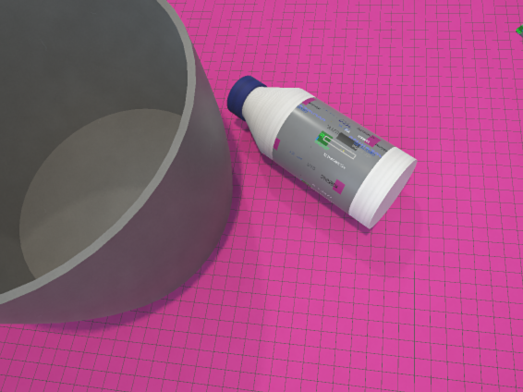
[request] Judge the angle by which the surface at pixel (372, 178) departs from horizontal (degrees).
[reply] 19
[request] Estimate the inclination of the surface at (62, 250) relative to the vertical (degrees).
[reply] 90
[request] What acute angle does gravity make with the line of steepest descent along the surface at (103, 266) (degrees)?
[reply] 0
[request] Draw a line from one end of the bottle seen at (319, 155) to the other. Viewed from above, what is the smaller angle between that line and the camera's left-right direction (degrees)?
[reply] 41
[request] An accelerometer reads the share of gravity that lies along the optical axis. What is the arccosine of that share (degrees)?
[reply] 25
